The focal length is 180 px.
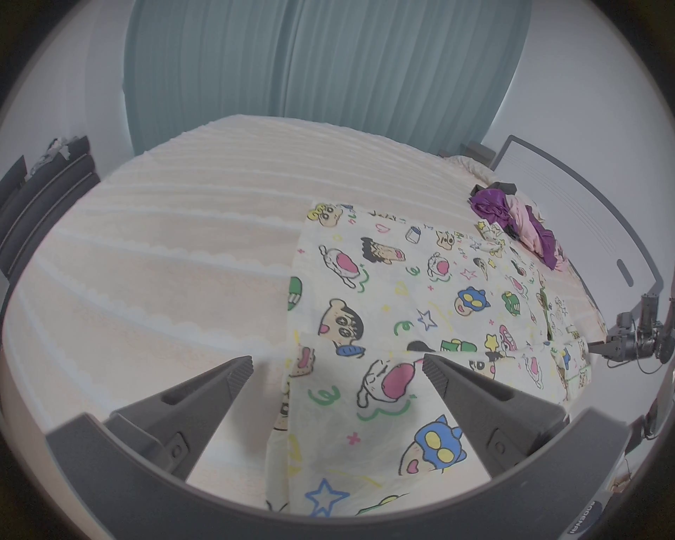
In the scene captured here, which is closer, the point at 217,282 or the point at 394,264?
the point at 217,282

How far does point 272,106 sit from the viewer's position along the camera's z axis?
3.260 feet

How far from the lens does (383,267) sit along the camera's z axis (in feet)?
0.678

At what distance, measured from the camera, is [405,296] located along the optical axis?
0.184 metres

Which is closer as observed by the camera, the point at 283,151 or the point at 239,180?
the point at 239,180

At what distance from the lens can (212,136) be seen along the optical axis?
0.461 meters

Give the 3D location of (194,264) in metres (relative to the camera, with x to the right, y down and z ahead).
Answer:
(-0.143, -0.005, 0.154)

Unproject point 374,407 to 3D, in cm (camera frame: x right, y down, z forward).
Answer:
(2.5, 9.0, 10.0)

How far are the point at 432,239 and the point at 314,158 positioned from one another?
341mm

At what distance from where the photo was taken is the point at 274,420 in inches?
3.68

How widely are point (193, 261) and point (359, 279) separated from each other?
0.564ft

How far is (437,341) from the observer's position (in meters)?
0.152

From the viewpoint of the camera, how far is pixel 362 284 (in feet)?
0.602

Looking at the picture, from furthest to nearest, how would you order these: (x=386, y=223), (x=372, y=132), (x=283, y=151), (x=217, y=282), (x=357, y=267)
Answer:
(x=372, y=132) > (x=283, y=151) > (x=386, y=223) > (x=357, y=267) > (x=217, y=282)

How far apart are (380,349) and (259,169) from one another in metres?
0.366

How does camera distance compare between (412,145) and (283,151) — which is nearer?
(283,151)

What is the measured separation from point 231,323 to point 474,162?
1523 mm

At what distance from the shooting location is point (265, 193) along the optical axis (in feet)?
0.855

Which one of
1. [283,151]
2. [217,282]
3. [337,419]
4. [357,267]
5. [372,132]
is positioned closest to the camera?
[337,419]

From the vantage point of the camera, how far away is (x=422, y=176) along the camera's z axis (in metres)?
0.532

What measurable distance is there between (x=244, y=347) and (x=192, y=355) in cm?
4.1

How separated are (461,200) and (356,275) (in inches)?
20.63

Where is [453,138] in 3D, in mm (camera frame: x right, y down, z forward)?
(1053, -1190, 1244)
